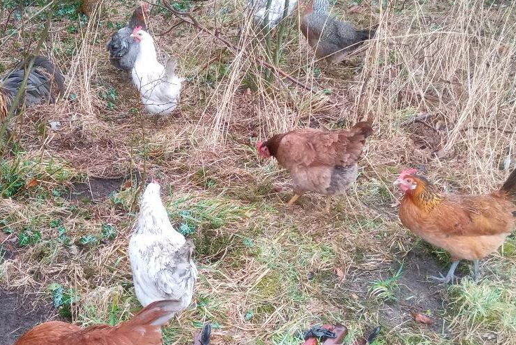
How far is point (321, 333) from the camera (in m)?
3.324
